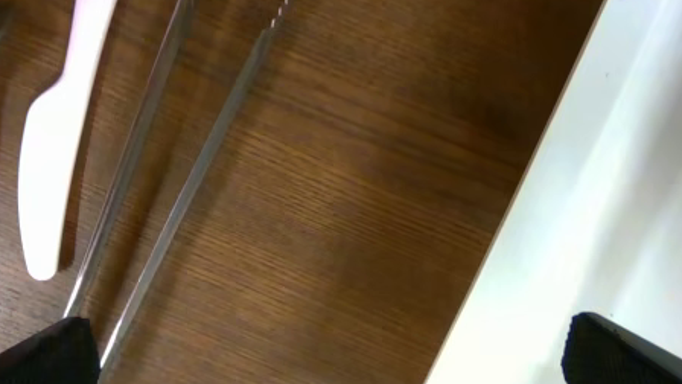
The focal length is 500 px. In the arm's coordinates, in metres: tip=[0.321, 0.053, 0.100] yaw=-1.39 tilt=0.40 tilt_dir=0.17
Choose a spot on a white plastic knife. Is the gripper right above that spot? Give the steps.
White plastic knife: at (57, 128)
Spot straight below the gripper: (331, 234)
Offset right in the image ≈ -0.109 m
Offset up in the image ≈ 0.042 m
Image right, in the arm's axes = (cos(yaw), sin(yaw)) = (cos(-1.39), sin(-1.39)) = (0.180, -0.984)
Image up, in the arm's axes = (-sin(yaw), cos(yaw)) = (0.984, 0.180)
Move = offset right × image right + offset up × image up = -0.109 × (0.180, -0.984) + 0.042 × (0.984, 0.180) = (0.022, 0.115) m
New position = tip + move = (0.321, 0.053) + (0.022, 0.115) = (0.343, 0.168) m
Distance to move = √(0.022² + 0.115²) = 0.117 m
Lined up (within 0.02 m)? 0.117 ≥ 0.02, so no
